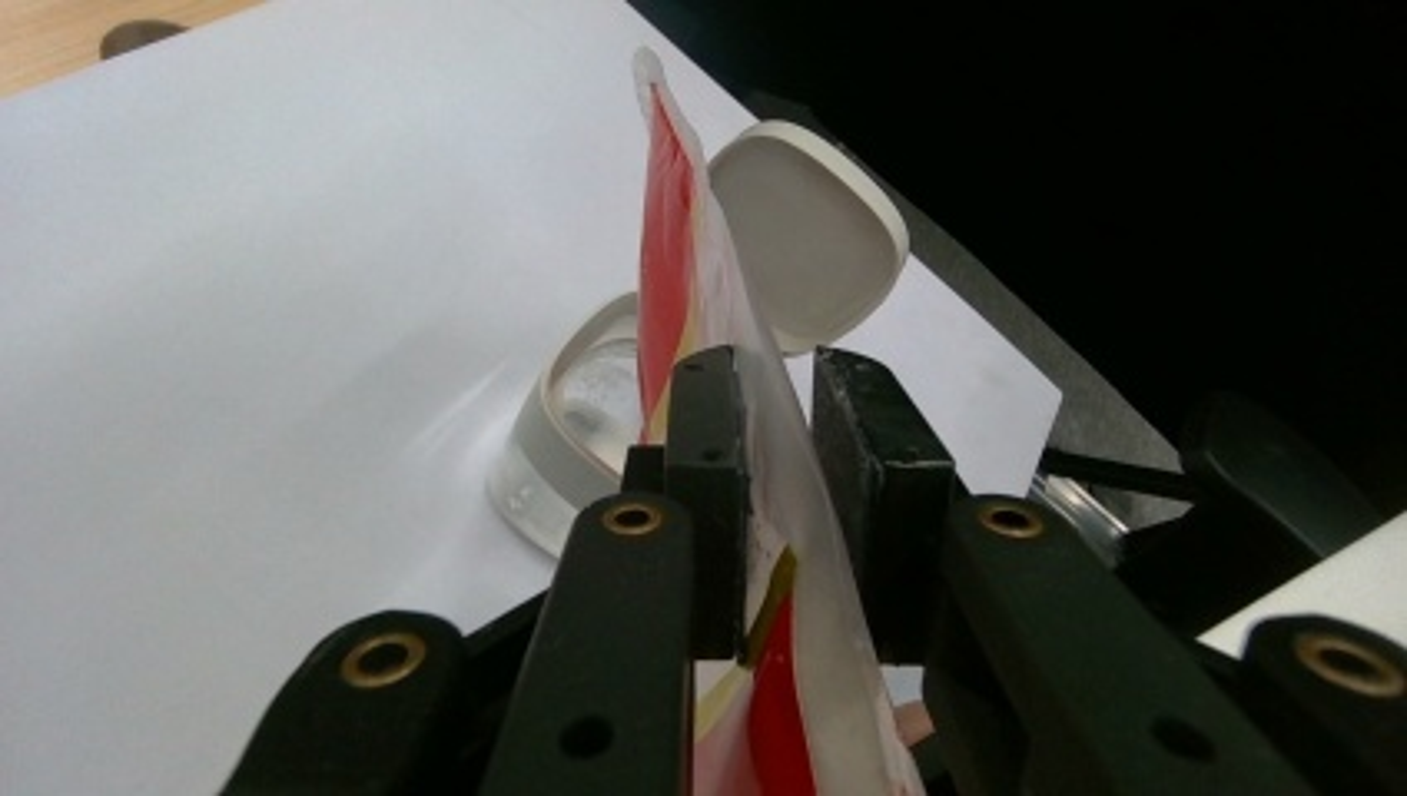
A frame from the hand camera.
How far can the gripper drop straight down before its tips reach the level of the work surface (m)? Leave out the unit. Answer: 0.224
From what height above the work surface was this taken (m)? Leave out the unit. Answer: 0.312
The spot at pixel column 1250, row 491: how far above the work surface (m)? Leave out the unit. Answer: 0.082
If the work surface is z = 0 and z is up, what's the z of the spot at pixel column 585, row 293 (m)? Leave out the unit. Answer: 0.000
